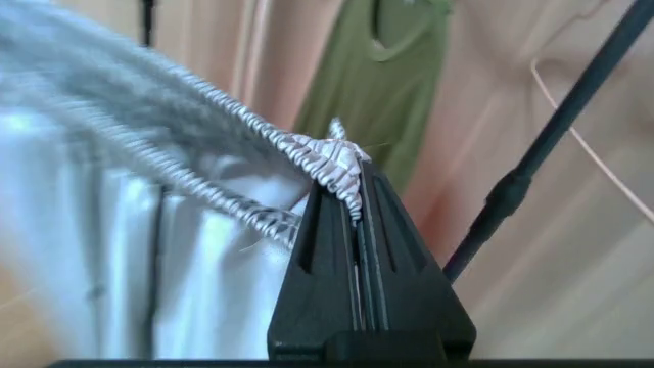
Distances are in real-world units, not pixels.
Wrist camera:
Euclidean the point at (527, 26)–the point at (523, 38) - 1.5 centimetres
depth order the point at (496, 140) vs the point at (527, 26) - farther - the point at (496, 140)
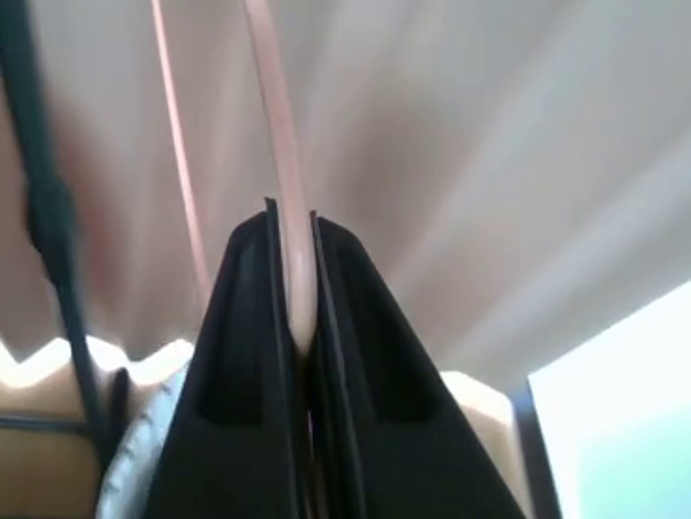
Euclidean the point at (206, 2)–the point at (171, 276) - 43.4 centimetres
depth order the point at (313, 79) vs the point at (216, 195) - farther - the point at (216, 195)
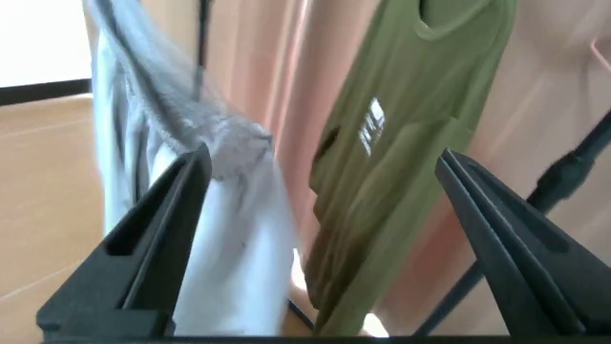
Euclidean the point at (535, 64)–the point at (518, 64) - 2.0 centimetres
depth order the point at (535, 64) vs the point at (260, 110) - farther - the point at (260, 110)
